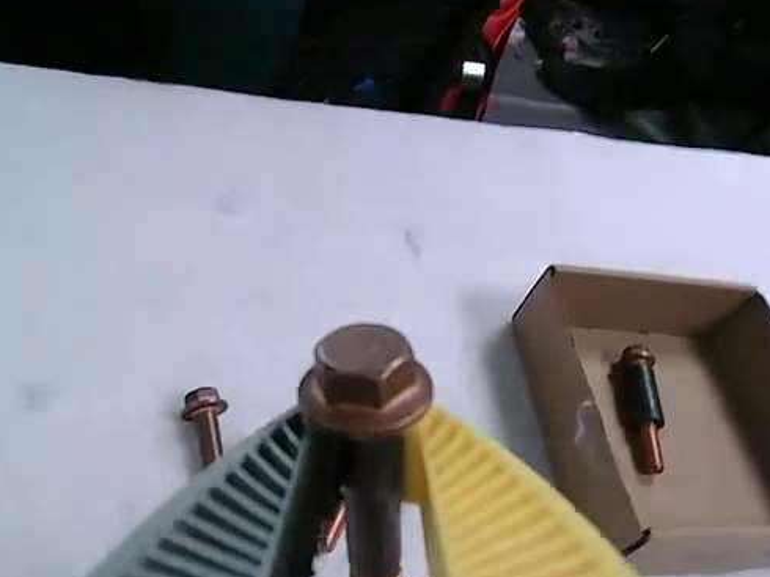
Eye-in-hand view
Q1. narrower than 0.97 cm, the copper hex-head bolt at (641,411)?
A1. nope

